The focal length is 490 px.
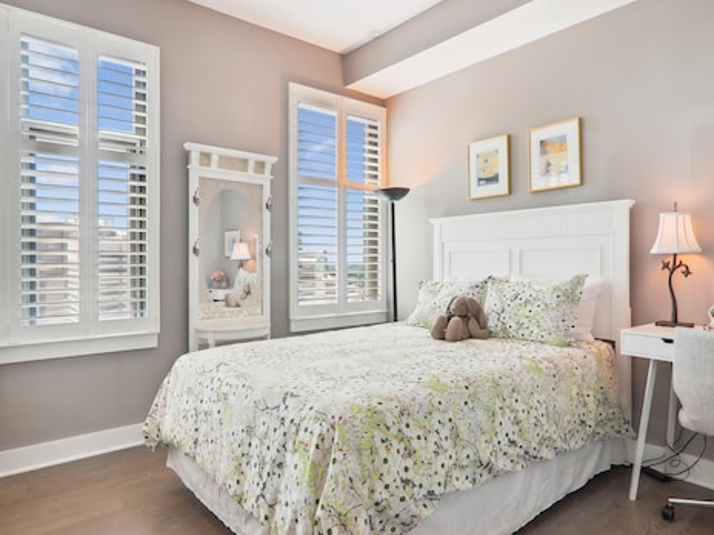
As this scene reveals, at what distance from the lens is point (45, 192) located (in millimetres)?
3217

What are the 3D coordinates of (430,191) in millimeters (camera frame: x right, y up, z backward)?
(687, 705, -4457)

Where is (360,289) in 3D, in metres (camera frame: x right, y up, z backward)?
(0.05, -0.21, -4.71)

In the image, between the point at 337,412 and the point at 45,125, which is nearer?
the point at 337,412

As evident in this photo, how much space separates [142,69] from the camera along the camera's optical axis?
11.7ft

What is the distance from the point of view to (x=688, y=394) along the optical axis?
6.69ft

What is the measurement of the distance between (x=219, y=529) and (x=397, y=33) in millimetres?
3698

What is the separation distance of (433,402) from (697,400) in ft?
3.93

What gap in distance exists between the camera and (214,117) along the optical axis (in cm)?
389

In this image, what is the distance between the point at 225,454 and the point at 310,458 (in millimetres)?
660

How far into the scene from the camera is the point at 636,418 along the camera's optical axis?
2.88 m

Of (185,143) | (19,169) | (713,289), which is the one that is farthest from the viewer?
(185,143)

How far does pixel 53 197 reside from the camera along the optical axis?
3235 millimetres

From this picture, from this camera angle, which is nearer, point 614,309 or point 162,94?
point 614,309

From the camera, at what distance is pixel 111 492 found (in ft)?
9.22

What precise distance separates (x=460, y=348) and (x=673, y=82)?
2.04 metres

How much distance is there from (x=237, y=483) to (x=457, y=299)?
1648mm

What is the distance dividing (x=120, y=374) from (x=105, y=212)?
1.10m

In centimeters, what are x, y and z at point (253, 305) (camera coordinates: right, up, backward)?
(-81, -30, -401)

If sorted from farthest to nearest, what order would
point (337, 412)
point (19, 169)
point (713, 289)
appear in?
point (19, 169) > point (713, 289) > point (337, 412)

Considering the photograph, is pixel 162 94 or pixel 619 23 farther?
pixel 162 94

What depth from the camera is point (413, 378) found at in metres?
2.03

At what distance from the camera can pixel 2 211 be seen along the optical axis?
308 cm
